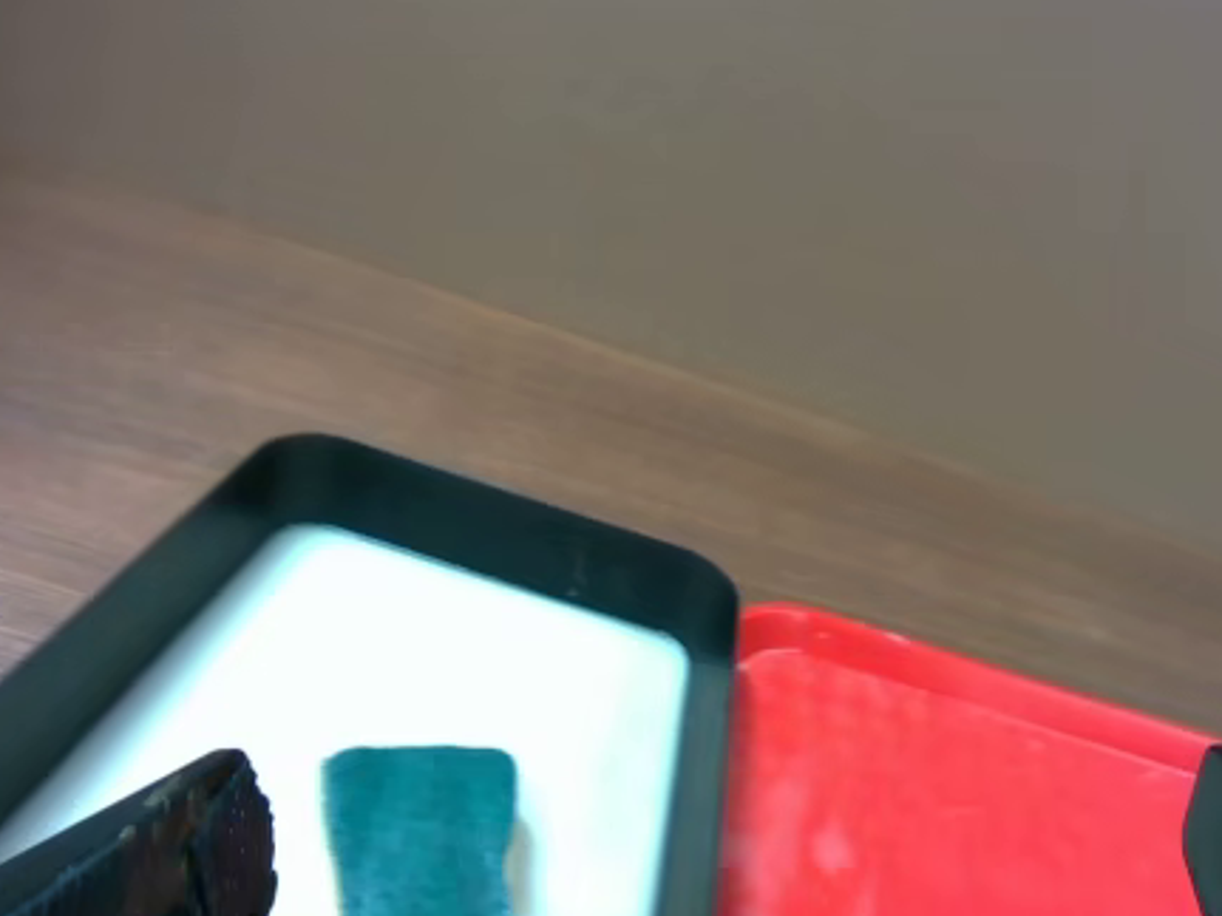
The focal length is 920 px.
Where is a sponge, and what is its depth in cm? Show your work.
Position in the image: (426, 846)
Edge pixels: (335, 874), (505, 858)
Apparent span = sqrt((505 - 335)^2 + (874 - 858)^2) = 171 px
Actual span: about 4.1 cm
Distance = focal length * actual span / apparent span = 920 * 4.1 / 171 = 22.1 cm
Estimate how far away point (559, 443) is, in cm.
48.2
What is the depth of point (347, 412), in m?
0.440
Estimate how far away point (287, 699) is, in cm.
28.6
